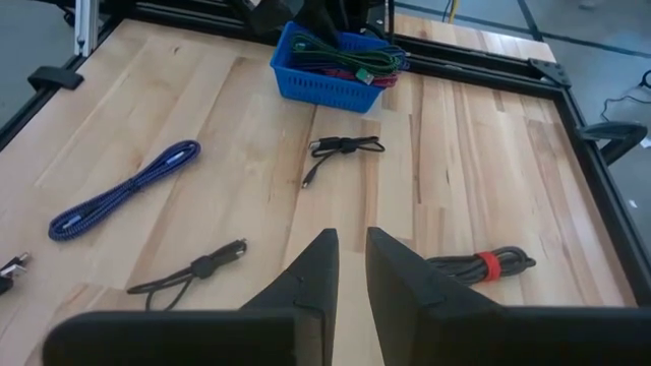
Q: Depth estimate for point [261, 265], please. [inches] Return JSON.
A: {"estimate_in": 13.0}
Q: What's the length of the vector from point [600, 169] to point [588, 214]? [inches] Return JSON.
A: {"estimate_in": 3.1}
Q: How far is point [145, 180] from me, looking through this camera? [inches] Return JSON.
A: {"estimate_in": 14.1}
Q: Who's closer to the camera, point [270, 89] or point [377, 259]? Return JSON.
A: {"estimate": "point [377, 259]"}
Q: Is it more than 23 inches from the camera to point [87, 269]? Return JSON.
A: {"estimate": false}
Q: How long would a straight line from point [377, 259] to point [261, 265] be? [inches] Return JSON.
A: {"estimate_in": 10.2}
